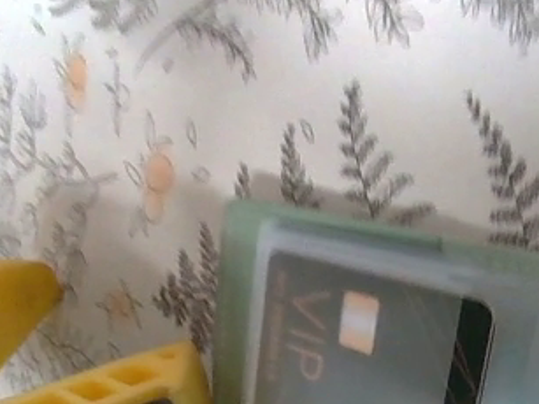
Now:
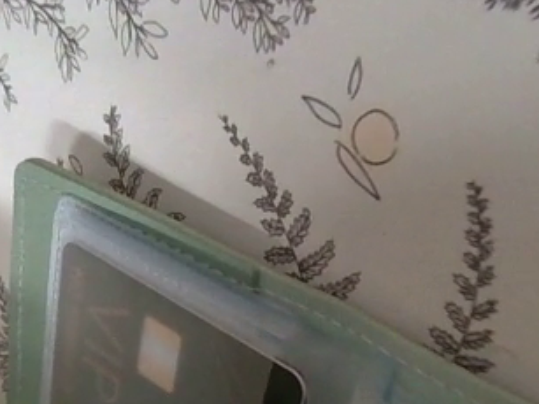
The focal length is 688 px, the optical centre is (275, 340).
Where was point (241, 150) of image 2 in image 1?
[481, 124]
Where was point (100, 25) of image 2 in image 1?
[356, 14]
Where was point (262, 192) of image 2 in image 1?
[497, 161]
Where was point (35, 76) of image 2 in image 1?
[280, 53]
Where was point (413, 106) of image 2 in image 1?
out of view
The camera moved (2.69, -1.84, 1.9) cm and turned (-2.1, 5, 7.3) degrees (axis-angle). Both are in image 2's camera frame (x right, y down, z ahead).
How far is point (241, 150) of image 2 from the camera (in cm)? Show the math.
Match in image 1: (481, 124)
Lens distortion: small
Corrected for the turn = (481, 124) rotated by (2.1, -5, -7.3) degrees = (389, 80)
Shift in x = 389 − 241 = 148 px
Pixels from centre = 389 − 275 = 114 px
Depth = (focal length × move right − pixels from centre × move ahead) ÷ shift = (688 × 2.69 − 114 × 1.9) ÷ 148 = (1850.72 − 216.6) ÷ 148 = 1634.12 ÷ 148 = 11.0 cm
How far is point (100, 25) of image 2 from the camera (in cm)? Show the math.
Match in image 1: (356, 14)
Lens distortion: small
Corrected for the turn = (356, 14) rotated by (2.1, -5, -7.3) degrees = (252, -20)
Shift in x = 252 − 100 = 152 px
Pixels from centre = 252 − 275 = -23 px
Depth = (focal length × move right − pixels from centre × move ahead) ÷ shift = (688 × 2.69 − (-23) × 1.9) ÷ 152 = (1850.72 − (-43.7)) ÷ 152 = 1894.42 ÷ 152 = 12.5 cm
